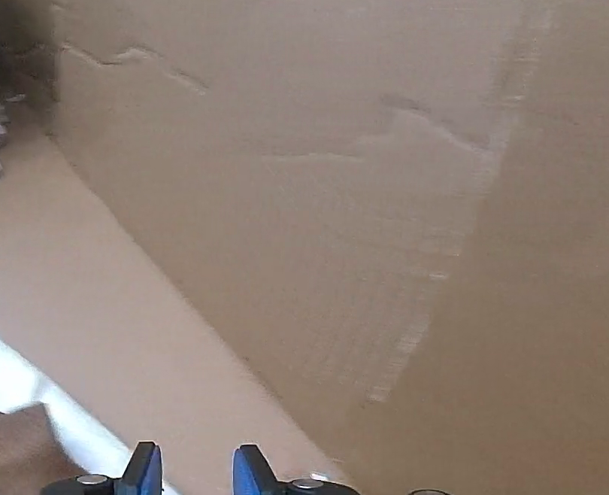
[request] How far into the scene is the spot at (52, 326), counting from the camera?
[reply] 254 mm, roughly.
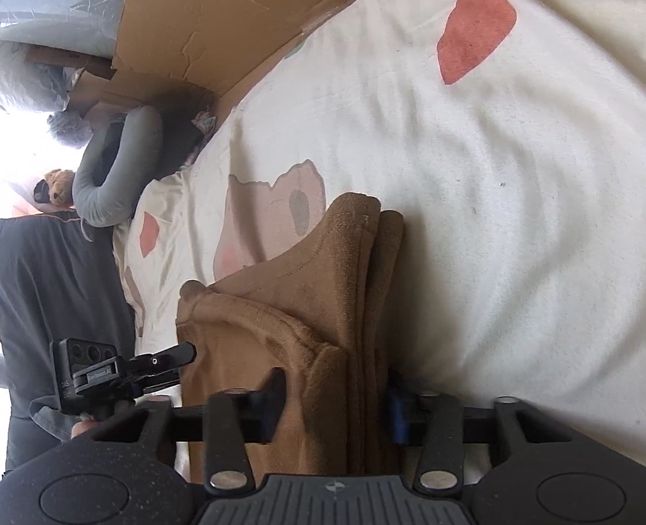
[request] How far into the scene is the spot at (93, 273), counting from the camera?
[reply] 680 mm, roughly.
